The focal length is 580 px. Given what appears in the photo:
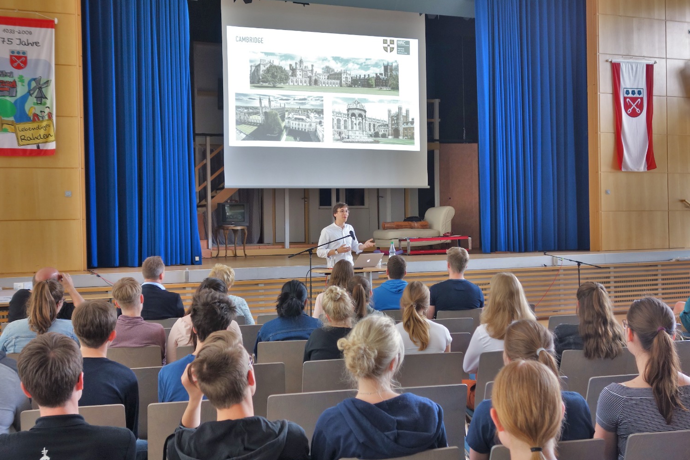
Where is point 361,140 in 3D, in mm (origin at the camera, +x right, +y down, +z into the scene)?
(257, -1383, 8893)

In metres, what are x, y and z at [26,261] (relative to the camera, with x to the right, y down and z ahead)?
(-3.82, 0.38, 6.92)

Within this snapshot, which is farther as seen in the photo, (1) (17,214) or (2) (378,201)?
(2) (378,201)

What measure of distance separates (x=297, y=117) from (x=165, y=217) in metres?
2.38

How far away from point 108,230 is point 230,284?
13.2ft

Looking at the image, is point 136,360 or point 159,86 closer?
point 136,360

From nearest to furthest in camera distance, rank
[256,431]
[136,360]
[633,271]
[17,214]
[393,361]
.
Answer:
[256,431] → [393,361] → [136,360] → [17,214] → [633,271]

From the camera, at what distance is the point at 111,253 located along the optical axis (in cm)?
762

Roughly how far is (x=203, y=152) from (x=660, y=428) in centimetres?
963

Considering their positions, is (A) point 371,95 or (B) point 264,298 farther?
(A) point 371,95

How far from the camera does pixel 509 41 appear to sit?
9.23m

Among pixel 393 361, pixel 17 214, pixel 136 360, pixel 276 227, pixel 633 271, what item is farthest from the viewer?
pixel 276 227

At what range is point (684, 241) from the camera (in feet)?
30.9

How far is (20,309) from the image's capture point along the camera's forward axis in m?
3.65

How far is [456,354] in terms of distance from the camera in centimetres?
284

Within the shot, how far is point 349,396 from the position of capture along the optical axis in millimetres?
2230

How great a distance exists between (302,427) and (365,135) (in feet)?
23.2

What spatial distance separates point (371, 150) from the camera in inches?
357

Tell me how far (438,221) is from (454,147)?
220cm

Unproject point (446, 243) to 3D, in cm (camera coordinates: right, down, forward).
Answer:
(172, 23, 977)

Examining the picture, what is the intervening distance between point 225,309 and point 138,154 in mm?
5815

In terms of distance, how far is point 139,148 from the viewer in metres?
7.89

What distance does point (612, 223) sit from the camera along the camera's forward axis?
29.8 feet
